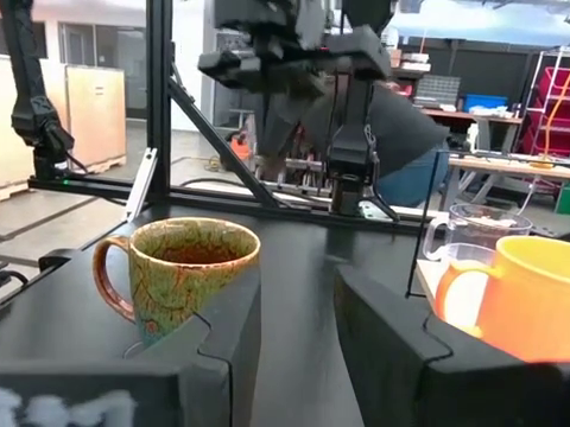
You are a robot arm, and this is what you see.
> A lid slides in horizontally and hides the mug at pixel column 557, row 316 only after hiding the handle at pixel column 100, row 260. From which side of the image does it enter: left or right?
left
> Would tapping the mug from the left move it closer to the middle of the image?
no
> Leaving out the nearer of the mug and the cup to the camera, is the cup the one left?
yes
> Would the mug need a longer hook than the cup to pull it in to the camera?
no
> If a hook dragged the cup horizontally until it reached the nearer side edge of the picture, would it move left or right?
right
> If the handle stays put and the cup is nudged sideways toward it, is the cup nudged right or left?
left
